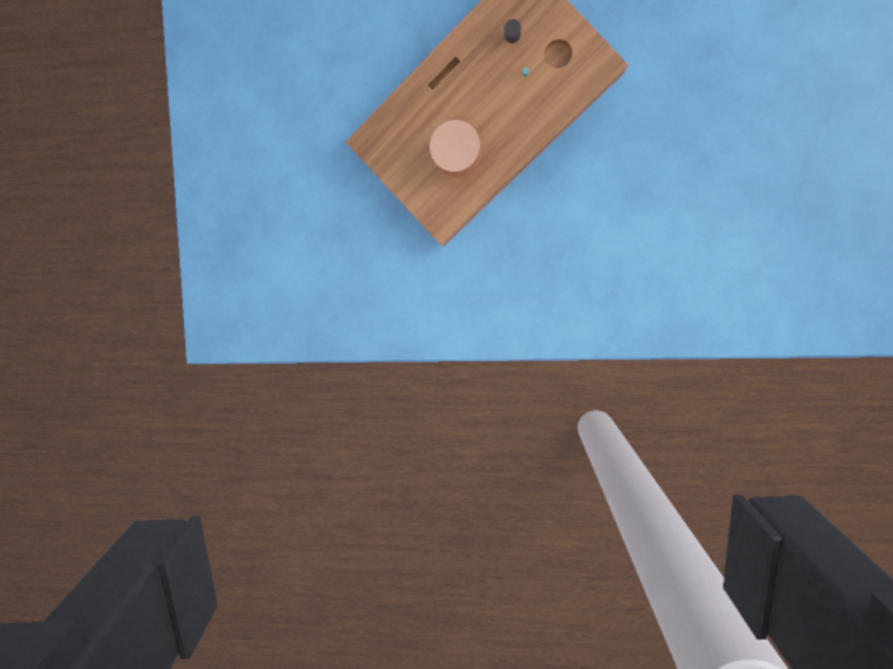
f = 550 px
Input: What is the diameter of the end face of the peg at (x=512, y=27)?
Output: 0.013 metres
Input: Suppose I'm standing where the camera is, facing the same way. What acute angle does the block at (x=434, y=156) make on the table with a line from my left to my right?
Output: 43°
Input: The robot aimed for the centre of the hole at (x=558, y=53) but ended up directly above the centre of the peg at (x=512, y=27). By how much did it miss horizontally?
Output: 0.040 metres
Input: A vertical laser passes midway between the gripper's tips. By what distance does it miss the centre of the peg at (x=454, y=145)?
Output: 0.169 metres
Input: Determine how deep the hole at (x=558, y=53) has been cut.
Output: 0.008 metres
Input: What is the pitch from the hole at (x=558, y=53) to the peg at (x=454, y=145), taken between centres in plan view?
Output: 0.111 metres
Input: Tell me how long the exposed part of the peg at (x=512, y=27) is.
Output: 0.013 metres
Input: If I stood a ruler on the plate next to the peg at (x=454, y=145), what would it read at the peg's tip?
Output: 0.024 metres
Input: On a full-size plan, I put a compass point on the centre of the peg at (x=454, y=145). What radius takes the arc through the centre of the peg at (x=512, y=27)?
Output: 0.102 metres
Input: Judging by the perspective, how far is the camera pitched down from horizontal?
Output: 81°
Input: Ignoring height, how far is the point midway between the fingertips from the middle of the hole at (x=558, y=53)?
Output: 0.244 metres
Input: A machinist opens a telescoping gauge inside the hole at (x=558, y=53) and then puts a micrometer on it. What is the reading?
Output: 0.023 metres
